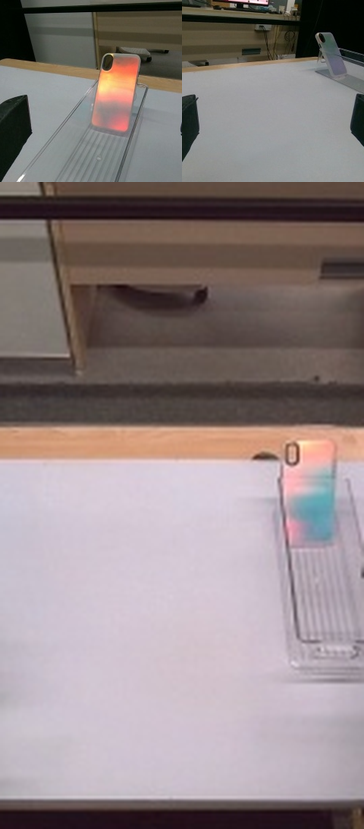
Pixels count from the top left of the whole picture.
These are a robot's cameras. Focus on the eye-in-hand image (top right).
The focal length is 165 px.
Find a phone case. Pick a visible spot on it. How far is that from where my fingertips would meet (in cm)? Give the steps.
Where the fingertips would meet: pixel (270, 101), depth ≈ 11.4 cm
Phone case: pixel (330, 53), depth ≈ 49.2 cm
Ahead = object depth − fingertip depth = 49.2 − 11.4 = 37.8 cm
Right of the fingertips ≈ 21.2 cm
Down from the fingertips ≈ -12.0 cm
Total distance = √(ahead² + right² + down²) = √(37.8² + 21.2² + (-12.0)²) = 45.0 cm
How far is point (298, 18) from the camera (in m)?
1.558
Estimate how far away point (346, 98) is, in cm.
38.0
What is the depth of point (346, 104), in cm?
35.0
